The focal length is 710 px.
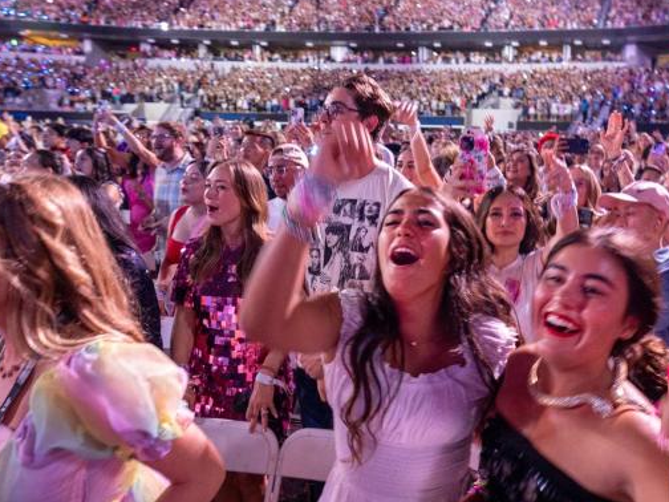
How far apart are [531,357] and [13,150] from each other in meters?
6.78

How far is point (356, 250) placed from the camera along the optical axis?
11.0 feet

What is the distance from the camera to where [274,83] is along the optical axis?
1396 inches

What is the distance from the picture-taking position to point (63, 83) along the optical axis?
34773mm

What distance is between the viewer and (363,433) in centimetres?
187

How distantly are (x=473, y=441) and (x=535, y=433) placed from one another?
0.30m

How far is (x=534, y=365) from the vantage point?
1735mm

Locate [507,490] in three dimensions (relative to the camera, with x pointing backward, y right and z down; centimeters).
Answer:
(-159, 39, 54)

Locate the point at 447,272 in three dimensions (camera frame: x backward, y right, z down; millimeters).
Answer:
(-1984, 323, 62)

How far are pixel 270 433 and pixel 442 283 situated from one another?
125 cm

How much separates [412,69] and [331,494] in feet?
116

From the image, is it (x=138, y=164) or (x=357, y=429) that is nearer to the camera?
(x=357, y=429)

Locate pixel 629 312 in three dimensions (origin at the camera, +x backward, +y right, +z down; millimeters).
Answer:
(-1581, 686, 145)

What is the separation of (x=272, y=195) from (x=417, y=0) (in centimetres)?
3308

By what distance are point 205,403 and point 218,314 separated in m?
0.43

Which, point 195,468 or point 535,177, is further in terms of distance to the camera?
point 535,177

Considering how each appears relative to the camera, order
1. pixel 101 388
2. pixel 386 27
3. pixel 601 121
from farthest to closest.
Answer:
1. pixel 386 27
2. pixel 601 121
3. pixel 101 388

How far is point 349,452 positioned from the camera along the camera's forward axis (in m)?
1.91

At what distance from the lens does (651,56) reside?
3047 centimetres

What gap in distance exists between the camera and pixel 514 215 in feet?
11.5

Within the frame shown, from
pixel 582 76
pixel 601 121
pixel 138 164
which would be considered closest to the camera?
pixel 138 164

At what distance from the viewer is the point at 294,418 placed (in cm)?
424

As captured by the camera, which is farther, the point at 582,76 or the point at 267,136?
the point at 582,76
